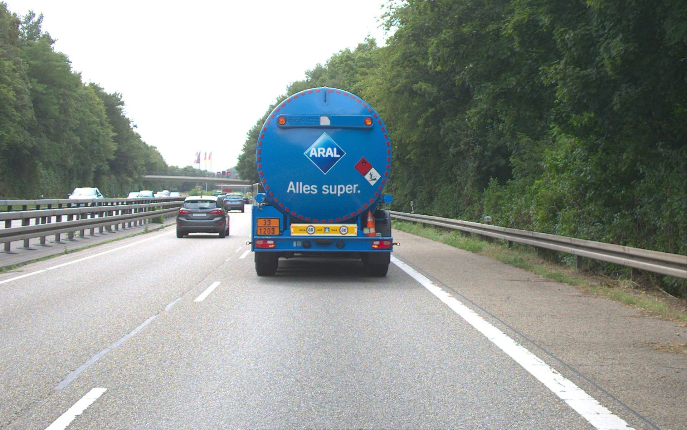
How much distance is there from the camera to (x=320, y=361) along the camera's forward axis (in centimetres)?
1135

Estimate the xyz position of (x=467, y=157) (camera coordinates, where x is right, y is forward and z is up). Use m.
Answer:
(6.30, 61.23, 2.62)

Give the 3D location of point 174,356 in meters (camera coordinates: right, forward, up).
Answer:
(-1.58, 11.58, -1.37)

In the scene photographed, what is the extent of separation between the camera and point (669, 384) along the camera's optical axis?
10.1 meters

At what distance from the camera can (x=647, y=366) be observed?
36.3ft

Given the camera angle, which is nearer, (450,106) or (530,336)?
(530,336)

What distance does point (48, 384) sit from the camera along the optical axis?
9.77m

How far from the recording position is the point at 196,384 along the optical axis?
32.5ft

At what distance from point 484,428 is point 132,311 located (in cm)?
836

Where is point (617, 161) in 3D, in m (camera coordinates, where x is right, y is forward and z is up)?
(6.91, 30.73, 1.22)

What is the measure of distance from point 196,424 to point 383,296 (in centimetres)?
1063

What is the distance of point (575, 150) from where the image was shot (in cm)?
3660

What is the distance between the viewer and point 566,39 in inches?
1155

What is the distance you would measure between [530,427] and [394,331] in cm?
556

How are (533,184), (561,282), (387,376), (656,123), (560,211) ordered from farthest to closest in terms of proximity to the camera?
1. (533,184)
2. (560,211)
3. (656,123)
4. (561,282)
5. (387,376)

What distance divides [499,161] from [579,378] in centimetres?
4435

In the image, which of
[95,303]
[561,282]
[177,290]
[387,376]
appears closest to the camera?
[387,376]

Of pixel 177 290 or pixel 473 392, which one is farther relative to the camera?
pixel 177 290

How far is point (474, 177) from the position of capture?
5675 centimetres

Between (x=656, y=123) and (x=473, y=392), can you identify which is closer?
(x=473, y=392)

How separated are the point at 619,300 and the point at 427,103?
43315mm

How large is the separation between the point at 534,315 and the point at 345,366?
535 centimetres

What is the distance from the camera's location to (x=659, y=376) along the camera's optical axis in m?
10.5
